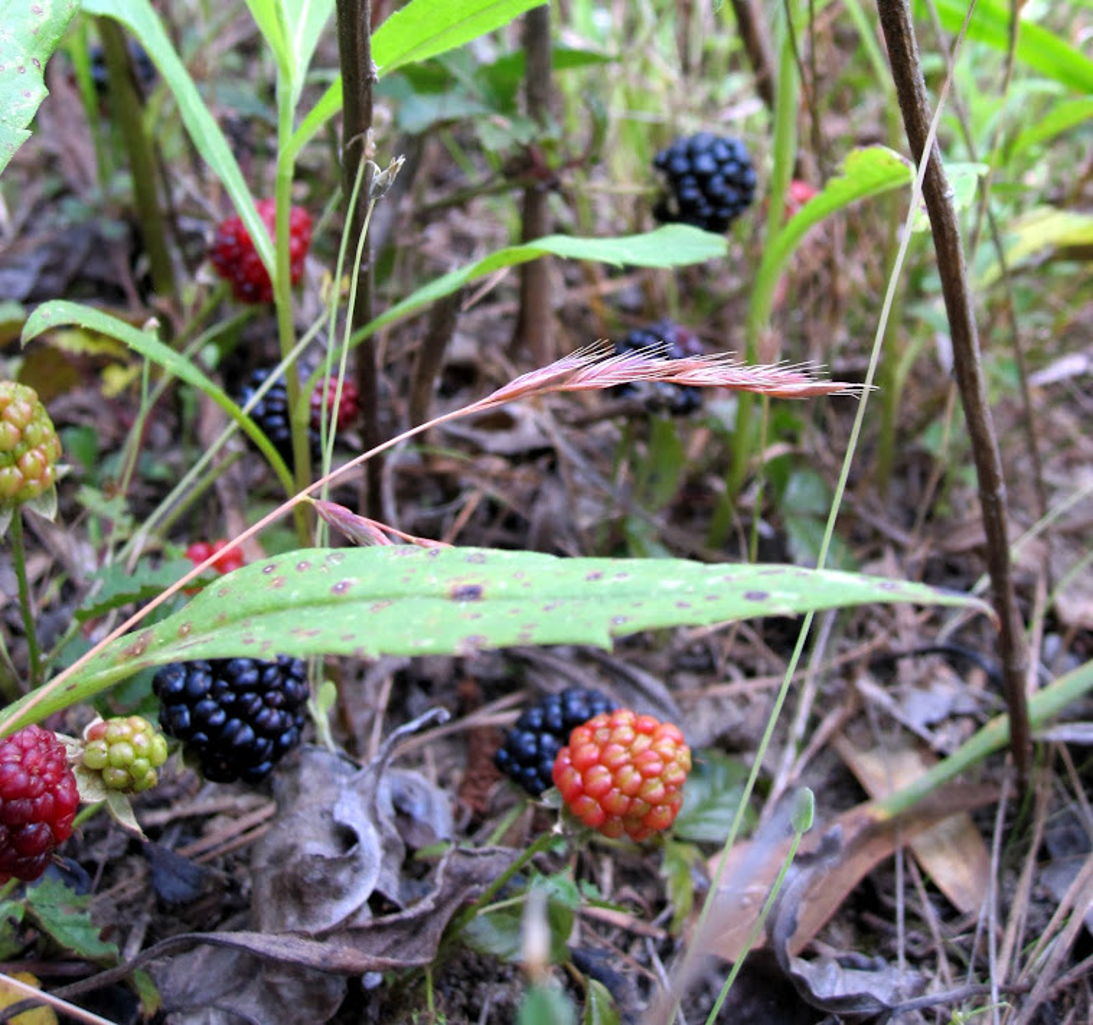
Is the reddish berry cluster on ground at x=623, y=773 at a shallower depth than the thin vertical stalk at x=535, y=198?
Yes
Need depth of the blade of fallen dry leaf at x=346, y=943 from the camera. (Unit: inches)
Around 6.7 inches
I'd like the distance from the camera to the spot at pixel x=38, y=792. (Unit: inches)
Around 5.9 inches
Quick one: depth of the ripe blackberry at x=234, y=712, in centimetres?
Around 17.0 centimetres
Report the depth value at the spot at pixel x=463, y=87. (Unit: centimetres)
Around 23.8 centimetres
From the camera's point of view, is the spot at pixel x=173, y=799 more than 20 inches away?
No
